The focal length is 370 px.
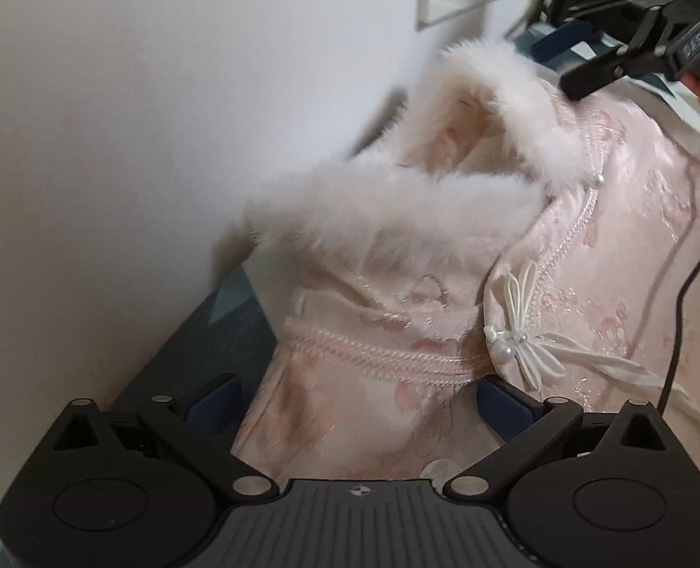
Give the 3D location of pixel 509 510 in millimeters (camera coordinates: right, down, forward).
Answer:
(27, 38, 51)

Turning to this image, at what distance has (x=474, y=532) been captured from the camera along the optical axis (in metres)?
0.05

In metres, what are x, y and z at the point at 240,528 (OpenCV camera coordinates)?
(-0.018, 0.039, 0.049)

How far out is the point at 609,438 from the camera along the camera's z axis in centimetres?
6.6

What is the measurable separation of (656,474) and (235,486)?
84 millimetres

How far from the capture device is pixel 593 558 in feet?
0.12

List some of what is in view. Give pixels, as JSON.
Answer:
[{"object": "wall", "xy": [133, 109]}, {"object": "bedcover", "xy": [198, 348]}]

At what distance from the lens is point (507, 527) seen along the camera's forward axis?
48 millimetres

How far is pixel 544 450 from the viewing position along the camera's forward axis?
7.1 cm

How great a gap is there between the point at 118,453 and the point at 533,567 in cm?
8.0

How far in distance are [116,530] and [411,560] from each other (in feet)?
0.15

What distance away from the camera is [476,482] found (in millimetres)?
61

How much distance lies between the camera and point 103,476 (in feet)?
0.18

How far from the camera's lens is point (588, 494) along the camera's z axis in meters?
0.05
